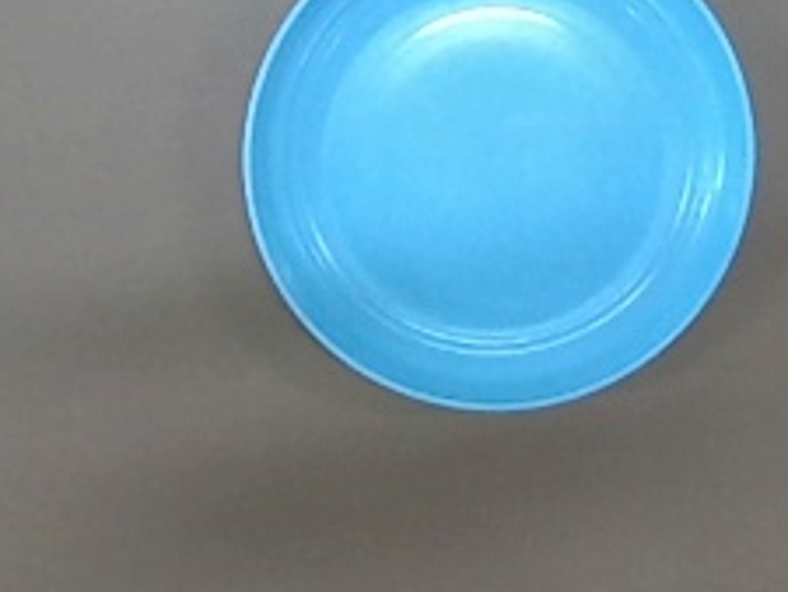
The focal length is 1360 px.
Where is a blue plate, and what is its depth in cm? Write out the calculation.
Location: (502, 117)
Edge pixels: (246, 157), (754, 157)
Apparent size = 754 - 246 = 508 px
Real size ≈ 19.6 cm
Distance from the camera = focal length * real size / apparent size = 1360 * 19.6 / 508 = 52.5 cm
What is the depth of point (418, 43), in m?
0.533
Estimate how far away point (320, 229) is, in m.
0.545
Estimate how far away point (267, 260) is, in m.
0.529
